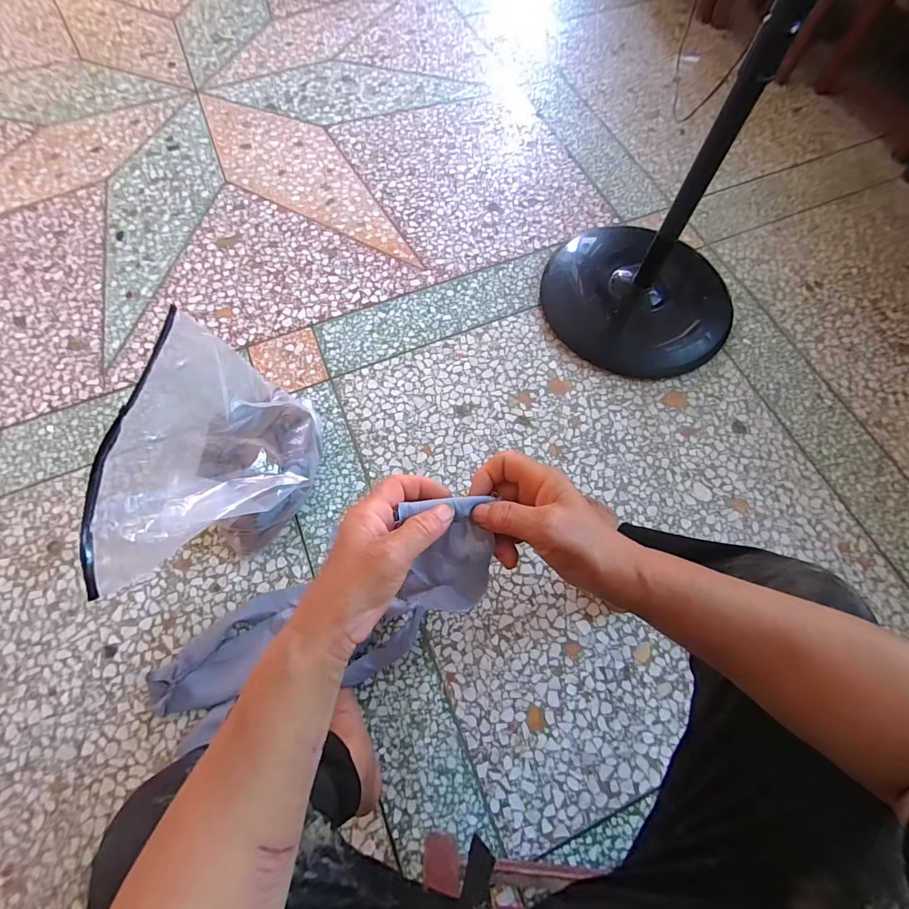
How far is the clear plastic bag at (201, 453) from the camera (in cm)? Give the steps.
Endpoints: (222, 341), (87, 600)
Real size ≈ 43.7 cm
Size in pixels = √((222 - 87)² + (600 - 341)²) = 292 px
Focal length ≈ 420 px
Depth = focal length · real size / size in pixels = 420 · 43.7 / 292 = 62.9 cm
